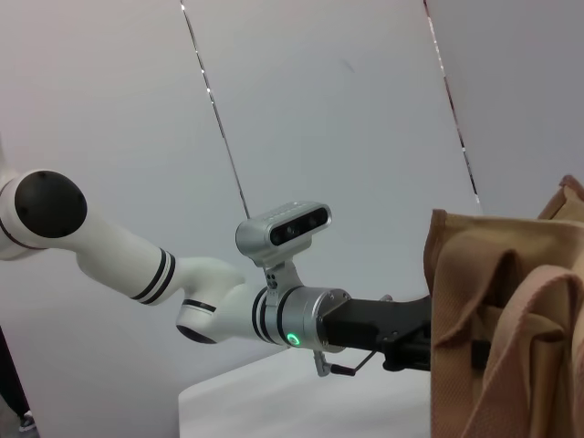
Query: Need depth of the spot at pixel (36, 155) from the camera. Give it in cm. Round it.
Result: ~85 cm
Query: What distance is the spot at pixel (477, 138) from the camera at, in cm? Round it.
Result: ~96 cm
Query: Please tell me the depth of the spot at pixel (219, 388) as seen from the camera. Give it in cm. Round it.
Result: ~88 cm
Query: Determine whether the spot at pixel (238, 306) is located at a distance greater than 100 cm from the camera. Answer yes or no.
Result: No
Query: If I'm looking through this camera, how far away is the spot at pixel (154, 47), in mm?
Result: ~872 mm
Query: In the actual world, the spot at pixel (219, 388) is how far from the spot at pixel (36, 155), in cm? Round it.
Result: ~46 cm
